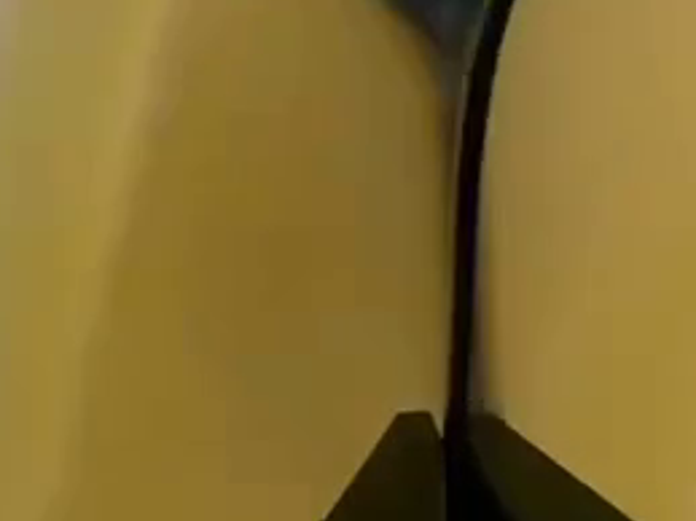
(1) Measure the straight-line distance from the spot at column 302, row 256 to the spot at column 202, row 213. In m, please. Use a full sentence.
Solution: The vector from the spot at column 302, row 256 to the spot at column 202, row 213 has a length of 0.016 metres.
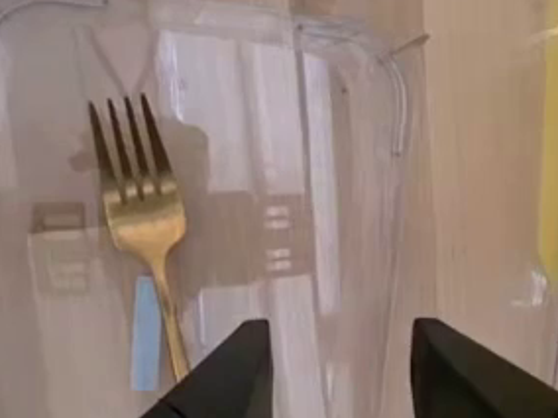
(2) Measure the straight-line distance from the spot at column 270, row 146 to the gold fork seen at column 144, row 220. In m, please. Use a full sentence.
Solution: The vector from the spot at column 270, row 146 to the gold fork seen at column 144, row 220 has a length of 0.050 metres.
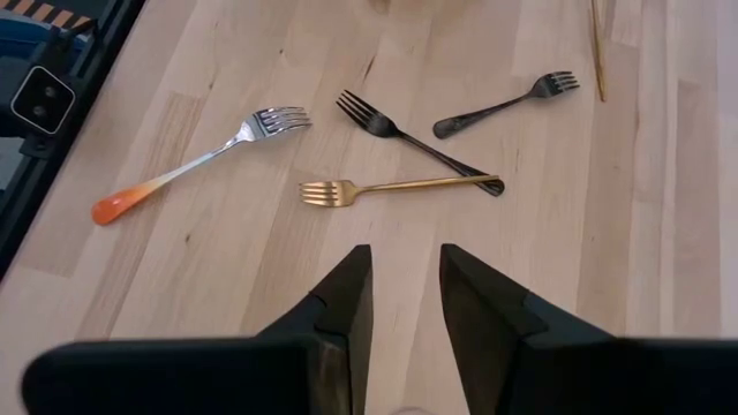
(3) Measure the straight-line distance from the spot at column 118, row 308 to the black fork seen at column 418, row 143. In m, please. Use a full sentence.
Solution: The vector from the spot at column 118, row 308 to the black fork seen at column 418, row 143 has a length of 0.293 metres.
